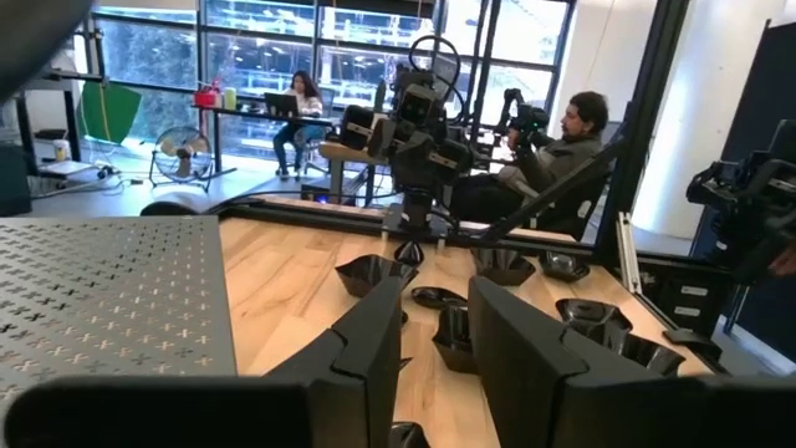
Which is farther from the tips of the gripper's fingers, the bowl at (363,273) or the glossy black plate at (452,337)?
The bowl
As the camera sees it, how much left or right, up or down, and forward or back does the perforated stand at (115,305) need to travel to get to the glossy black plate at (452,337)? Answer in metres.
Right: 0.200 m / down: 0.072 m / forward: 0.205 m
